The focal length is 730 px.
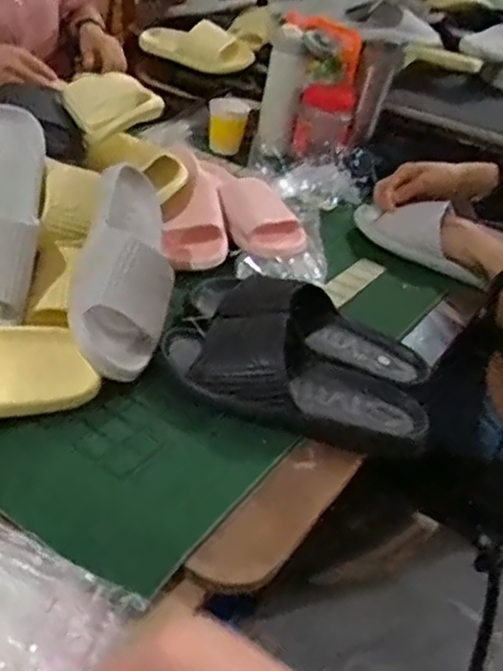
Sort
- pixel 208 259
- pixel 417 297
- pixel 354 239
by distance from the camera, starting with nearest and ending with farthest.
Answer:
pixel 208 259
pixel 417 297
pixel 354 239

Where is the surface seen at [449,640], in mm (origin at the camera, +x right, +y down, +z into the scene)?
(375, 578, 1429)

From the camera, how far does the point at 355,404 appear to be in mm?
725

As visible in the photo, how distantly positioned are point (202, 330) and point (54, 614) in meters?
0.37

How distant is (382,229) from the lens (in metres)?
1.10

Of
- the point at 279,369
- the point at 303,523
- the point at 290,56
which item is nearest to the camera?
the point at 303,523

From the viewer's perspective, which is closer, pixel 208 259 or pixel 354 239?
pixel 208 259

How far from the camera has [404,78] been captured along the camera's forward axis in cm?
190.3

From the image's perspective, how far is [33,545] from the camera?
53.7 centimetres

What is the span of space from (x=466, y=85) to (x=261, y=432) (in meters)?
1.38

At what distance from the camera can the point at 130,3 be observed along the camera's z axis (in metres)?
2.63

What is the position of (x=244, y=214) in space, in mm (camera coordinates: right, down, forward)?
(-10, -167, 994)

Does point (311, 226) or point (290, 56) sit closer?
point (311, 226)

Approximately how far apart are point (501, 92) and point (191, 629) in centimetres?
168.7

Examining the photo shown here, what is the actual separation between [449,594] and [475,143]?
2.880ft

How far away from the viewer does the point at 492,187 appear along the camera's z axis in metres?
1.19

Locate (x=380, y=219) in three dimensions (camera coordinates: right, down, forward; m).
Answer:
(0.193, -0.176, 1.098)

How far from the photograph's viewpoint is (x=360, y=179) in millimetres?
1234

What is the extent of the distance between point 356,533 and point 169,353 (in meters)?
0.67

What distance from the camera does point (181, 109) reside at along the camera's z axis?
1610 millimetres

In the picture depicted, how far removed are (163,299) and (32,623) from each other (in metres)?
0.35

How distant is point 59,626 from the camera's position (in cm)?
47.2

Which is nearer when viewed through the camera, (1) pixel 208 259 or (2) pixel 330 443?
(2) pixel 330 443
